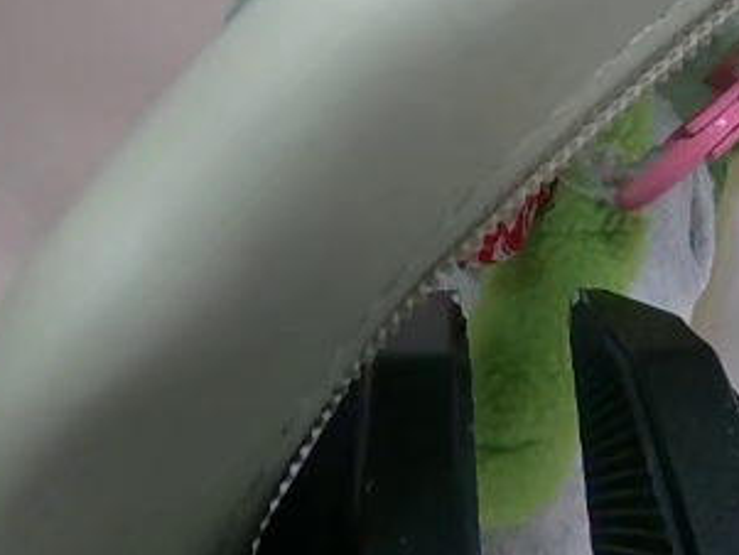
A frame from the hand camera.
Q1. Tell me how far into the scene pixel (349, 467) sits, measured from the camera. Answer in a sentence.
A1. It's about 2.8 inches away.

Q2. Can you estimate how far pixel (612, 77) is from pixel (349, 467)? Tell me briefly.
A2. Straight line: 1.3 inches.

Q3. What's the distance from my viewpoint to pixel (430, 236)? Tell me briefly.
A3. Maybe 2.6 inches.

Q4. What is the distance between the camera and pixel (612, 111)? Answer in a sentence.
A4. Its depth is about 2.6 inches.

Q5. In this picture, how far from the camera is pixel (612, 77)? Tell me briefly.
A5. About 2.5 inches.

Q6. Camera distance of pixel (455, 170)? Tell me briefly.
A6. 2.5 inches, roughly.

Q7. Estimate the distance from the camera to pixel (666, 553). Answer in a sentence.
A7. I'd say 2.5 inches.

